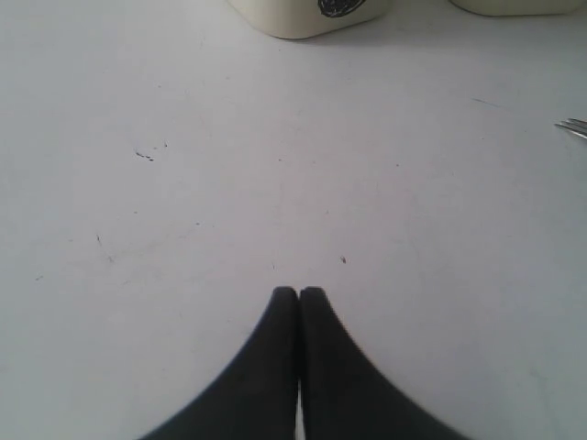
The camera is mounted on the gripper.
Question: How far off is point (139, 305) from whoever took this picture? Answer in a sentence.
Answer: The range from the camera to point (139, 305) is 8.1 inches.

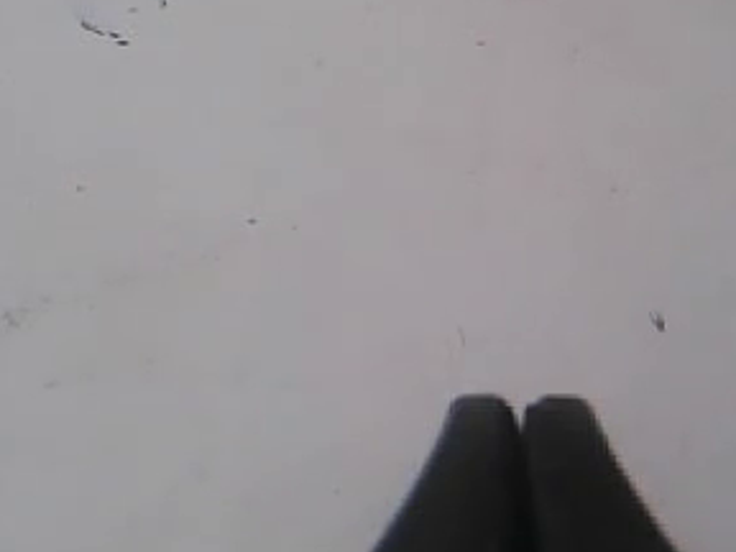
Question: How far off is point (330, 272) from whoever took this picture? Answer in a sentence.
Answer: The range from the camera to point (330, 272) is 9.3 inches.

